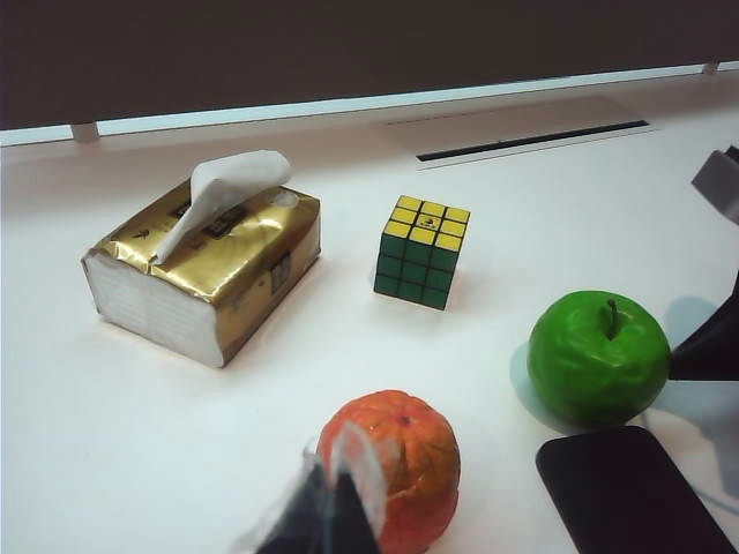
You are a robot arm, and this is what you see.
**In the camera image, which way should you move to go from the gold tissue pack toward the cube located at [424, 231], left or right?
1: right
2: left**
1

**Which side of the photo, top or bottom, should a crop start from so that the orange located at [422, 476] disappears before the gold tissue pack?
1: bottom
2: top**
1

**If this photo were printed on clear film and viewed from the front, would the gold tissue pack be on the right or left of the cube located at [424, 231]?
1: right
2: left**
2

